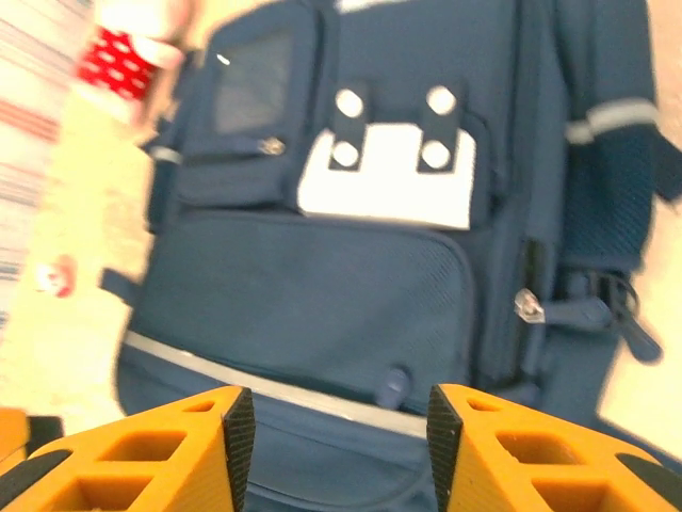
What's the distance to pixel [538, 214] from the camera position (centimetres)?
22.7 centimetres, roughly.
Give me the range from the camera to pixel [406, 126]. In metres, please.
Looks like 0.262 metres.
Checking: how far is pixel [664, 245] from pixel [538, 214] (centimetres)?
I'd say 8.0 centimetres.
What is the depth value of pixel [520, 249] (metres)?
0.227 metres from the camera.
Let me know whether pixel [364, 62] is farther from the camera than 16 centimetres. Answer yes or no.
yes
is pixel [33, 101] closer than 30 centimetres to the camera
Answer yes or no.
no
